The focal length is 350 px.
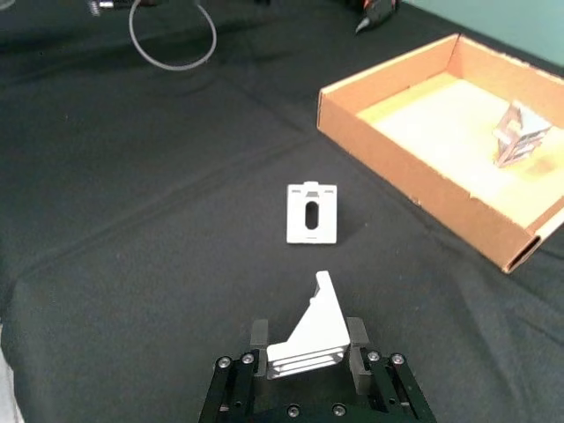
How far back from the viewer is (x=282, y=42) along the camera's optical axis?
1.461 ft

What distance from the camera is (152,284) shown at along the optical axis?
226 millimetres

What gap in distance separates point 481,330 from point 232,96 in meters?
0.303

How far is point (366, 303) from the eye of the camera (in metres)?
0.220

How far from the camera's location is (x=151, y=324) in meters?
0.209

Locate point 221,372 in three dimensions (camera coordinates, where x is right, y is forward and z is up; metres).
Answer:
(-0.023, 0.130, -0.060)

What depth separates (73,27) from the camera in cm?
45.4

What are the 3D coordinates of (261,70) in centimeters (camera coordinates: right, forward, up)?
(-2.3, 39.9, 16.3)

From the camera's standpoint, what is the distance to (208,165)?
0.298 m

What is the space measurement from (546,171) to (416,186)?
0.133 metres

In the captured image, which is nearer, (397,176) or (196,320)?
(196,320)

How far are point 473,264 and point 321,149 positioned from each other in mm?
154

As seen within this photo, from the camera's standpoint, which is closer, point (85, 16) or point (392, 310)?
point (392, 310)

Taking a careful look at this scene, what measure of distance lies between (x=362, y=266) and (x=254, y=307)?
78mm

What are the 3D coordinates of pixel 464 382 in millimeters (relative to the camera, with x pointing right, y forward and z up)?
(102, 191, -95)

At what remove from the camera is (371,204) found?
0.893 feet

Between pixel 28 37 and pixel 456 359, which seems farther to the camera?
pixel 28 37

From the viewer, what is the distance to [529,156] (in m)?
0.308

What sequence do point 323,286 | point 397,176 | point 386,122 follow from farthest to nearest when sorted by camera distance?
1. point 386,122
2. point 397,176
3. point 323,286

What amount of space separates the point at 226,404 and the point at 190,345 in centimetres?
8.9

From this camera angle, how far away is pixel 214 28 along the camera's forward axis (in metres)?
0.467

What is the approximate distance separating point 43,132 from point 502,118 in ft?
1.399

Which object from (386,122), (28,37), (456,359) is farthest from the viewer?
(28,37)
